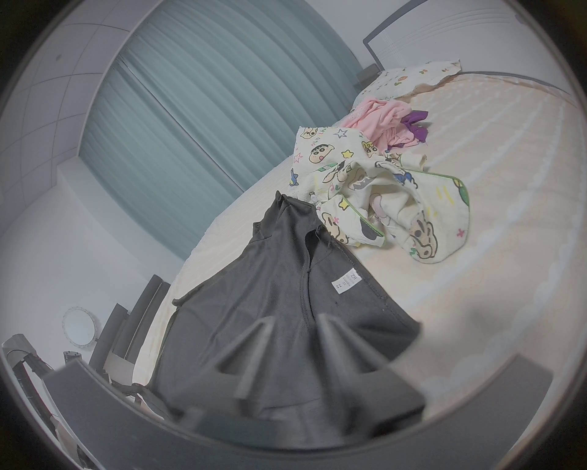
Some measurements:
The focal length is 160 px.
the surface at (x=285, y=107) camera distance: 118.5 cm
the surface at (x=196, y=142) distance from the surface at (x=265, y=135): 71.2 cm
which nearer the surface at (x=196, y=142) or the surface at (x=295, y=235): the surface at (x=295, y=235)
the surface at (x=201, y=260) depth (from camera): 69.8 cm
